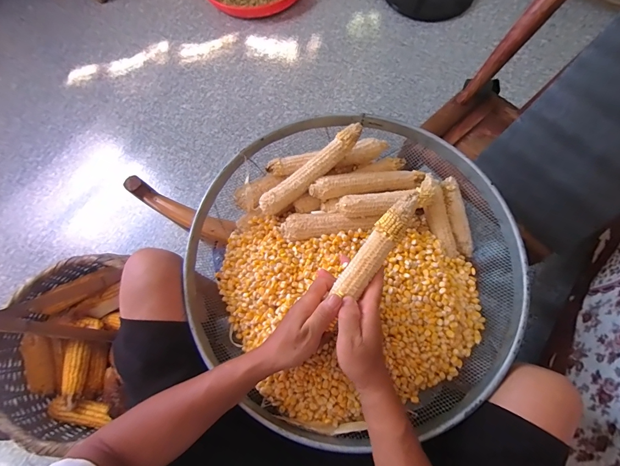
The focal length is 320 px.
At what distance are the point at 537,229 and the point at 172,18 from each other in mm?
1476

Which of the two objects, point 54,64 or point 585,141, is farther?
point 54,64

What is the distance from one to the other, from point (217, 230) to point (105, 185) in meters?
0.684

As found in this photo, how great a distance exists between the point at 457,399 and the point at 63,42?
1.757 meters

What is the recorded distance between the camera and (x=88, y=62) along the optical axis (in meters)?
1.210

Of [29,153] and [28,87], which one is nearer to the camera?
[29,153]

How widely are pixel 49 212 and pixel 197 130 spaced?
540mm

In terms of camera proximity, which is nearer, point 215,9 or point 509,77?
point 509,77

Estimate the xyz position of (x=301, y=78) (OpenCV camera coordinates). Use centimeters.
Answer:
(-3.1, -56.5, 117.3)

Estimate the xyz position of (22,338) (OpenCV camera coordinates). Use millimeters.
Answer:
(-609, 224, 663)

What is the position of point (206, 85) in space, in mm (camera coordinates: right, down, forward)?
(-384, -546, 1178)

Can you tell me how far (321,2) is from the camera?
128.0 cm

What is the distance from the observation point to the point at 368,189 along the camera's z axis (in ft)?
1.753

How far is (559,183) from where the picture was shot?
61.0cm

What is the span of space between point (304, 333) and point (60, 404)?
24.57 inches

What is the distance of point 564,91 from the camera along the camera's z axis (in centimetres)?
58.9

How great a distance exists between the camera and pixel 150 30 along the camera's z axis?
1277 millimetres

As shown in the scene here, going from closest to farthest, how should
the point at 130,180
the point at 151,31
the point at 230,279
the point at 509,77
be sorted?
the point at 230,279 < the point at 130,180 < the point at 509,77 < the point at 151,31

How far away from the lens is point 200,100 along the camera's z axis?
1153 millimetres

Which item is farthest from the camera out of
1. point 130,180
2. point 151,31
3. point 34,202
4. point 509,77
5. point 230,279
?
point 151,31

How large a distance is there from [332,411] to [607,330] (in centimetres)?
52.3

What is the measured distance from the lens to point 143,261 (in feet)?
1.535

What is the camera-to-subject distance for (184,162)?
106.4cm
